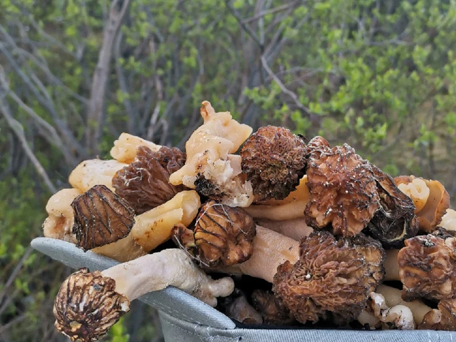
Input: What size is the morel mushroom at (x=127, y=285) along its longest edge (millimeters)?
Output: 82 millimeters.
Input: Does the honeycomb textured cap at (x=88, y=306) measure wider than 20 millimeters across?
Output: Yes.
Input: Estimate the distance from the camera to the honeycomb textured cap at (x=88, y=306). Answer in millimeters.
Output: 303 millimeters.
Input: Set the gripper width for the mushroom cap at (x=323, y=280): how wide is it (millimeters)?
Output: 46 millimeters.
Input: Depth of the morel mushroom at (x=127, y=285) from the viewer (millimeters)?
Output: 316 millimeters.
